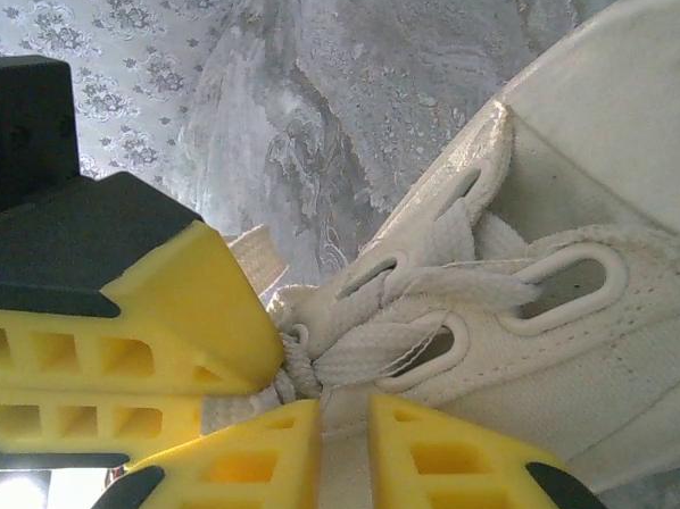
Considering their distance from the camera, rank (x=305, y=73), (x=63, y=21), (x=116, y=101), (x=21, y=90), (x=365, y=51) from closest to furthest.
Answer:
(x=21, y=90)
(x=365, y=51)
(x=305, y=73)
(x=63, y=21)
(x=116, y=101)

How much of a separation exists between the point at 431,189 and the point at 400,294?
3.8 cm

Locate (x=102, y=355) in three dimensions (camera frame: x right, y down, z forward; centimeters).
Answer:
(-4.6, 2.0, 8.6)

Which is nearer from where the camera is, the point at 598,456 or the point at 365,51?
the point at 598,456

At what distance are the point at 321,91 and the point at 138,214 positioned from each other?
0.216 meters

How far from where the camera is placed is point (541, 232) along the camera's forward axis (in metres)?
0.090

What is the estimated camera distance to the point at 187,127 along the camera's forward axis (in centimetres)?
56.9

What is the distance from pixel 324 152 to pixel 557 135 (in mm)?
190

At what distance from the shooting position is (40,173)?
0.115 m

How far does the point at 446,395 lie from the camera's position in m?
0.088

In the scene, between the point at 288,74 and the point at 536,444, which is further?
the point at 288,74

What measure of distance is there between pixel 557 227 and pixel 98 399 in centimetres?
10.0

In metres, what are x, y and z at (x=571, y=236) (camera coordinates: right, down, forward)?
(0.042, -0.003, 0.080)

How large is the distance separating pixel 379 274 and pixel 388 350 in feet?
0.066

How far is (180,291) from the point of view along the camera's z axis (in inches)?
3.44

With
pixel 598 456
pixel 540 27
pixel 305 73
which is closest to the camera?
pixel 598 456

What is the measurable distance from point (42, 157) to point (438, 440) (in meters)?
0.117

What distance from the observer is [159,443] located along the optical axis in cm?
10.0

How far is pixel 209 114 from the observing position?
19.57 inches

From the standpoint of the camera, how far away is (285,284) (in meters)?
0.275

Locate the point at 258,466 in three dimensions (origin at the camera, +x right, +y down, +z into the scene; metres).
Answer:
(-0.013, 0.035, 0.073)

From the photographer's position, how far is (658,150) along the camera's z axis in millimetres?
75

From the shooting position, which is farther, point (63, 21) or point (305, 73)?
point (63, 21)
